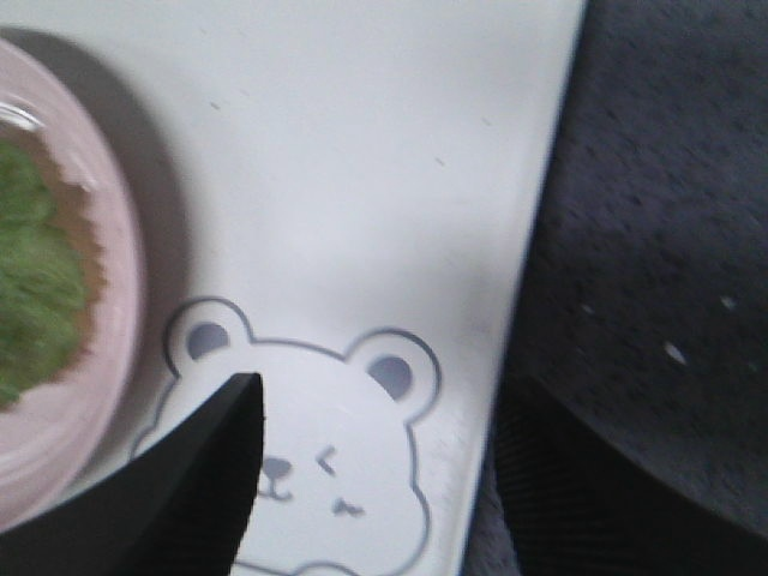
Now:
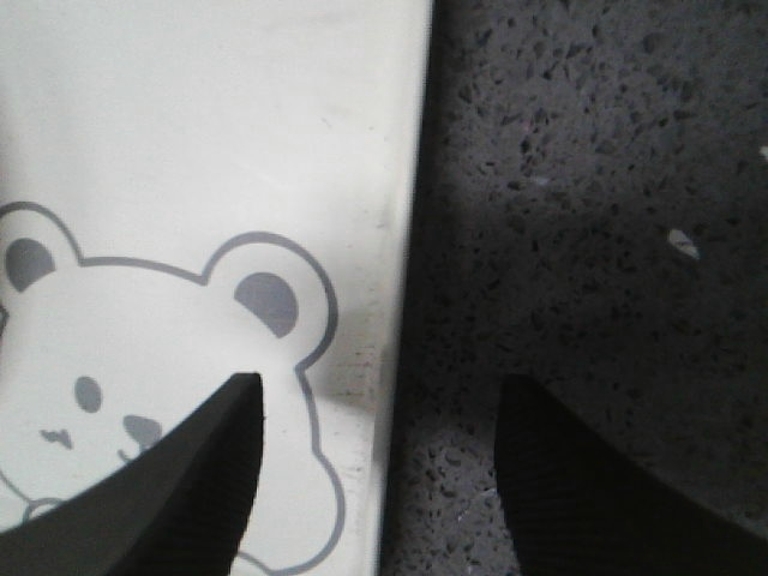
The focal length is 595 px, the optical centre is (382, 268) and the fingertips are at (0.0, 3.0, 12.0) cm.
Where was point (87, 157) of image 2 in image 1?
[269, 270]
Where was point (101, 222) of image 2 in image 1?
[273, 314]
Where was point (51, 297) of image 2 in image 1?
[220, 366]
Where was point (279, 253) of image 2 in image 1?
[404, 343]
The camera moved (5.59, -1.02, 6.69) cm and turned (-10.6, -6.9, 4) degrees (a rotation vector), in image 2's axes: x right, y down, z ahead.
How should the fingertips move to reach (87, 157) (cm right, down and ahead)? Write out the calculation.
Same point in image 1: (269, 270)
Lens distortion: small
With the camera's turn undone = (269, 270) rotated by (10.6, 6.9, -4) degrees = (337, 165)
Shift in x = 337 - 87 = 250 px
Pixels from centre = 337 - 382 = -45 px
Depth = (focal length · move right - pixels from centre · move ahead) / shift = (595 · 5.59 - (-45) · 6.69) / 250 = (3326.05 - (-301.05)) / 250 = 3627.1 / 250 = 14.5 cm
Right of the camera = (x - centre x) · depth / focal length = (87 - 382) · 14.5 / 595 = -7.2 cm
Down from the camera = (y - centre y) · depth / focal length = (157 - 268) · 14.5 / 595 = -2.7 cm
From the fingertips = (right, down, depth) - fingertips = (-7.2, -2.7, 14.5) - (0.0, 3.0, 12.0) = (-7.2, -5.7, 2.5) cm
Between the fingers? no
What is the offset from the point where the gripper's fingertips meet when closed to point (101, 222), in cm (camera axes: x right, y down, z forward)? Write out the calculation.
Same point in image 1: (273, 314)
Lens distortion: small
With the camera's turn undone = (273, 314) rotated by (10.6, 6.9, -4) degrees = (345, 209)
Shift in x = 345 - 101 = 244 px
Pixels from centre = 345 - 382 = -37 px
Depth = (focal length · move right - pixels from centre · move ahead) / shift = (595 · 5.59 - (-37) · 6.69) / 244 = (3326.05 - (-247.53)) / 244 = 3573.58 / 244 = 14.6 cm
Right of the camera = (x - centre x) · depth / focal length = (101 - 382) · 14.6 / 595 = -6.9 cm
Down from the camera = (y - centre y) · depth / focal length = (222 - 268) · 14.6 / 595 = -1.1 cm
From the fingertips = (right, down, depth) - fingertips = (-6.9, -1.1, 14.6) - (0.0, 3.0, 12.0) = (-6.9, -4.1, 2.6) cm
Between the fingers? no
